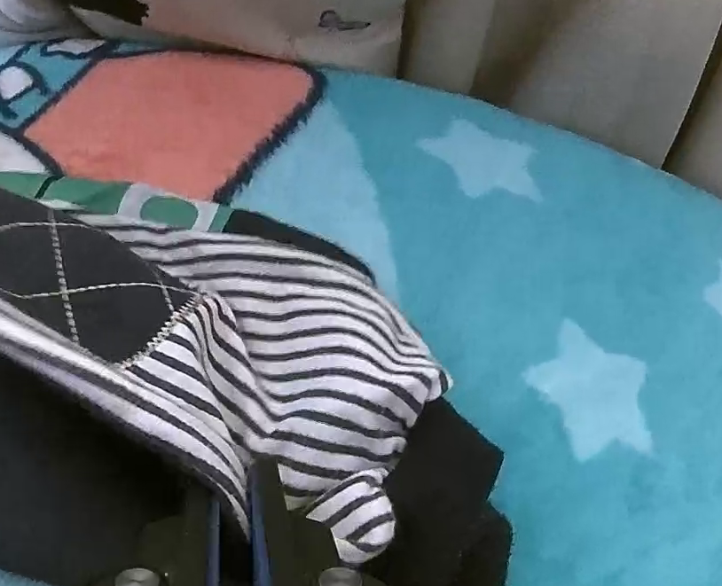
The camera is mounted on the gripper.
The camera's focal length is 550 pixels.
<question>Estimate depth: point (380,12). Give it in cm. Round it. Answer in JSON.</question>
<answer>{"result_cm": 26}</answer>
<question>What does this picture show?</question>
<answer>A gripper is at a black-and-white striped cloth lying with dark fabric on a turquoise blanket with light blue stars.</answer>
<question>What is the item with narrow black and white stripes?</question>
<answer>It is a piece of striped fabric, probably a garment.</answer>
<question>Are the camera and the turquoise blanket at (636,290) more than 10 cm apart? Answer in JSON.</question>
<answer>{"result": true}</answer>
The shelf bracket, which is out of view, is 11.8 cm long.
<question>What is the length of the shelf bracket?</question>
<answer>11.8 cm</answer>
